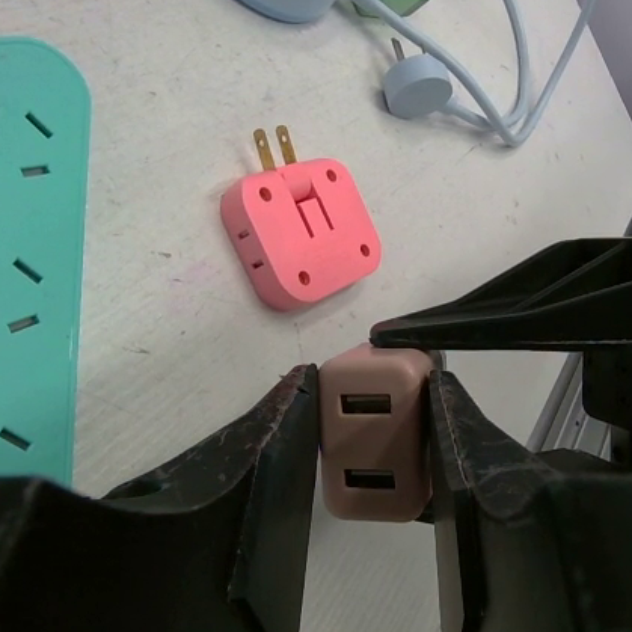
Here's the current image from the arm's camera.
Direction to move the gripper sideways, toward the pink plug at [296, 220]: left.
To place the teal triangular power strip at the pink plug, the robot would have to move it horizontally to the right in the image.
toward the teal triangular power strip, the camera-relative depth direction for the pink plug: closer
